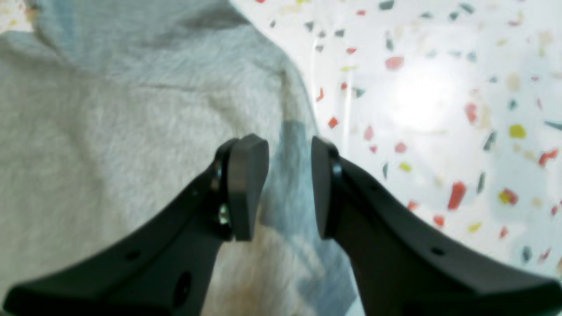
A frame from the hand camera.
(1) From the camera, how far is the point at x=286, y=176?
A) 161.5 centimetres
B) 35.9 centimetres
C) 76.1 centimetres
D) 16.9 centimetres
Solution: D) 16.9 centimetres
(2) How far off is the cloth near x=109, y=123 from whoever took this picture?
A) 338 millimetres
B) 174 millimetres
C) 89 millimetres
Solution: B) 174 millimetres
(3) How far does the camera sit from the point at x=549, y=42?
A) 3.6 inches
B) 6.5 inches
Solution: B) 6.5 inches
